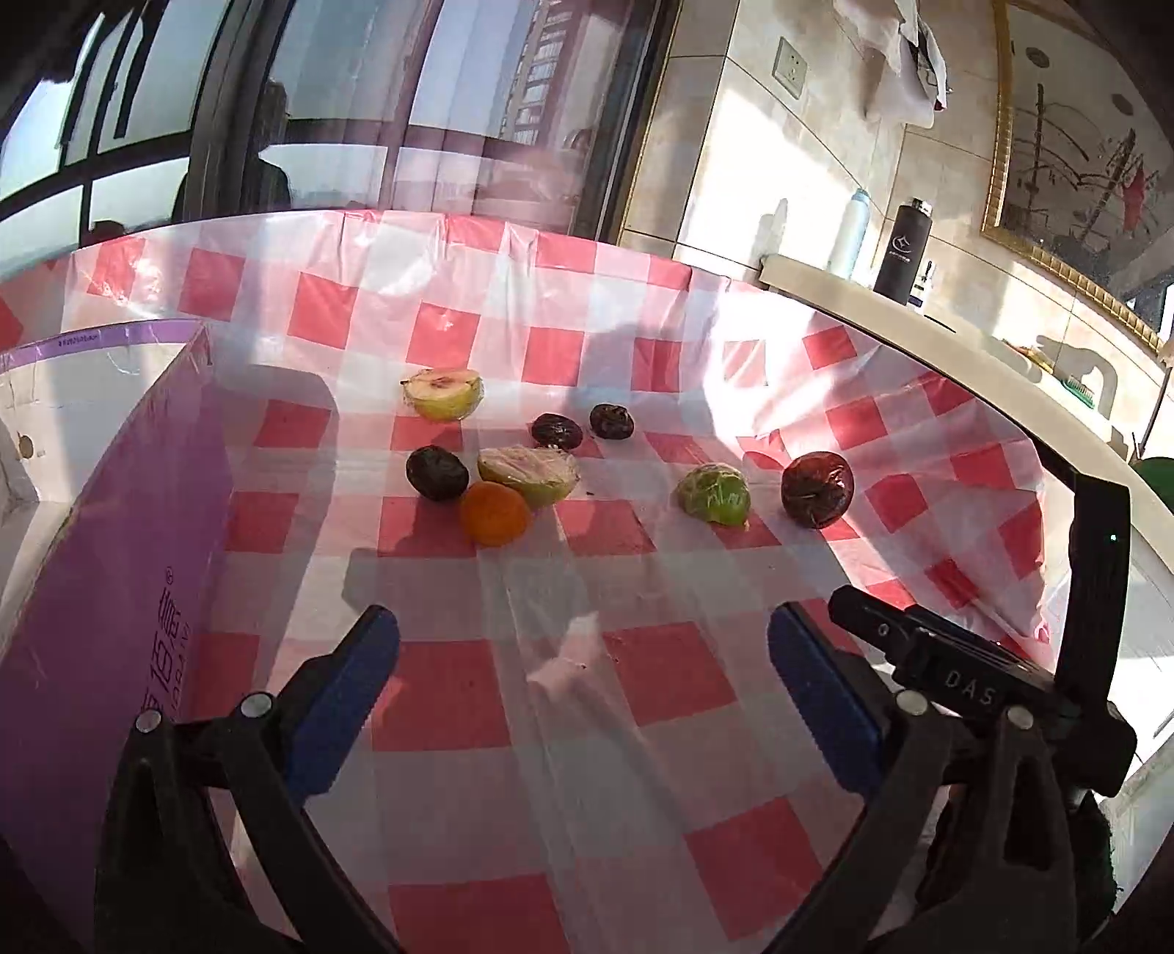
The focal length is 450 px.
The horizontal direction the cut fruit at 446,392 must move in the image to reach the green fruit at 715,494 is right.
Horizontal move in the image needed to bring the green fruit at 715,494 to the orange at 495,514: left.
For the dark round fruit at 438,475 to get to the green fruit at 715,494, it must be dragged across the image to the right.
